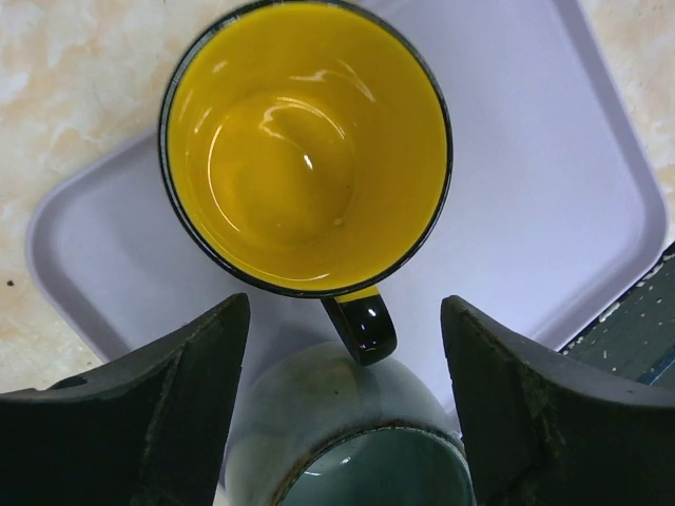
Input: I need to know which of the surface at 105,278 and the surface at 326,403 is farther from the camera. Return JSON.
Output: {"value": "surface at 105,278"}
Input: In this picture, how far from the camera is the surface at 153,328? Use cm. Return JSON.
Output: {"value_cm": 19.1}
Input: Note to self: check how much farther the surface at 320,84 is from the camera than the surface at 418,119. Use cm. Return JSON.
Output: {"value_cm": 3.0}
